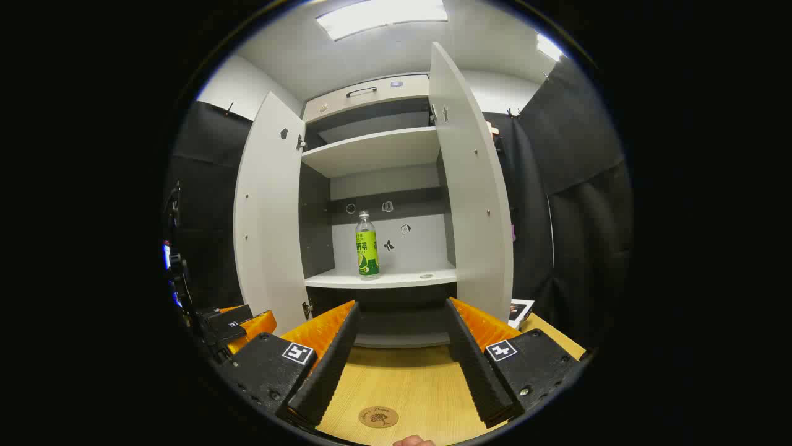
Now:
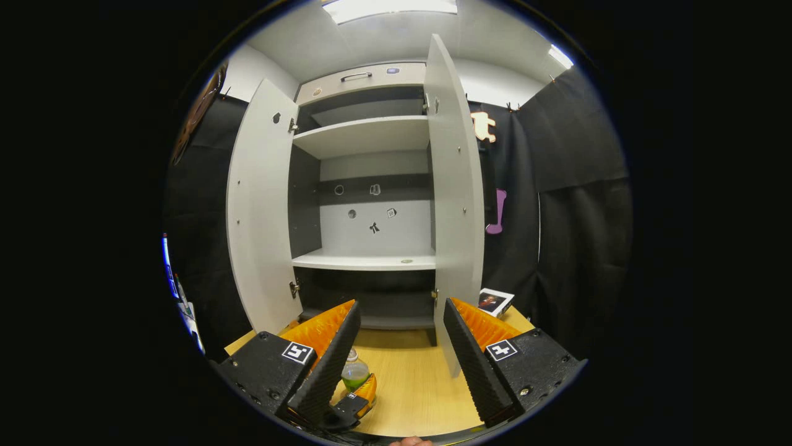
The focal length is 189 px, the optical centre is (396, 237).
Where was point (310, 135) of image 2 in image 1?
[319, 152]
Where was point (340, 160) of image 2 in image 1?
[350, 178]
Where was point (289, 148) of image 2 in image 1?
[298, 165]
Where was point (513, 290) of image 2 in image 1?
[532, 296]
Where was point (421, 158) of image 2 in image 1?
[432, 172]
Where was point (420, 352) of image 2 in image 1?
[442, 368]
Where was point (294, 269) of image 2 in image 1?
[307, 289]
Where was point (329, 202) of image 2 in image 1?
[341, 222]
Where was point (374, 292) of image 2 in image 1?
[392, 311]
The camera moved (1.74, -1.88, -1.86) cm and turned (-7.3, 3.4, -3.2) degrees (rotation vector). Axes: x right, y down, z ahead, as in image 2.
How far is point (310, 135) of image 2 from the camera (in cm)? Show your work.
Match in image 1: (319, 152)
Lens distortion: too large to triangulate
Depth by eye ≈ 48.5 cm
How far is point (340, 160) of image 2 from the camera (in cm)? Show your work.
Match in image 1: (350, 178)
Lens distortion: too large to triangulate
Depth by eye ≈ 76.5 cm
